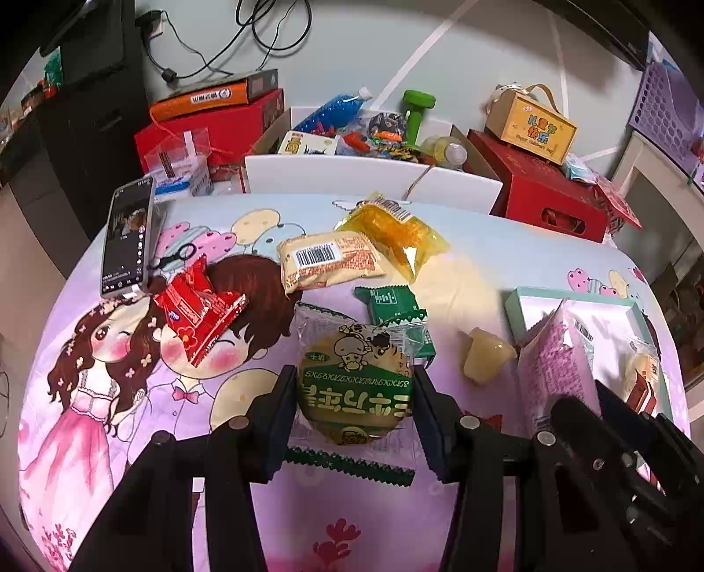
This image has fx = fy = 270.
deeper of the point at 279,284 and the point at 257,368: The point at 279,284
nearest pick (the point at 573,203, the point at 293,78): The point at 573,203
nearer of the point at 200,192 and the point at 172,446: The point at 172,446
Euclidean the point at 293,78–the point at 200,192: 0.356 m
